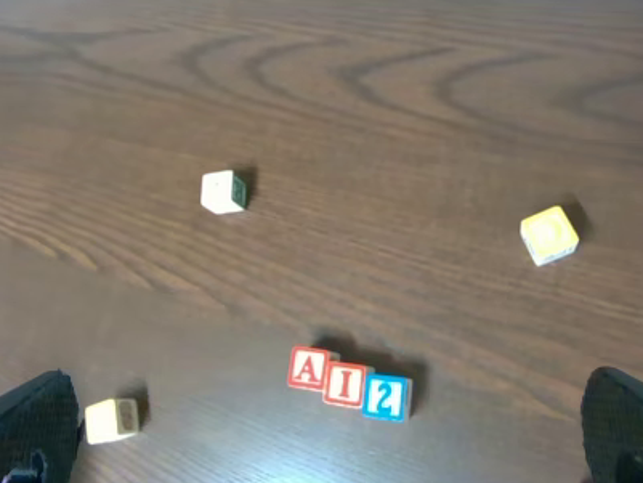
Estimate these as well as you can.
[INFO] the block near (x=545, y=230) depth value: 14.6in.
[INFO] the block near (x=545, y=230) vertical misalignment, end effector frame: 3.5in down.
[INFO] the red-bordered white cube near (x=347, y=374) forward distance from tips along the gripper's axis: 9.1in.
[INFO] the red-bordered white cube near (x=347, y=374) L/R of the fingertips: Right.
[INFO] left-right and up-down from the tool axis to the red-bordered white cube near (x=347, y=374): 0.7in to the right, then 7.6in down.
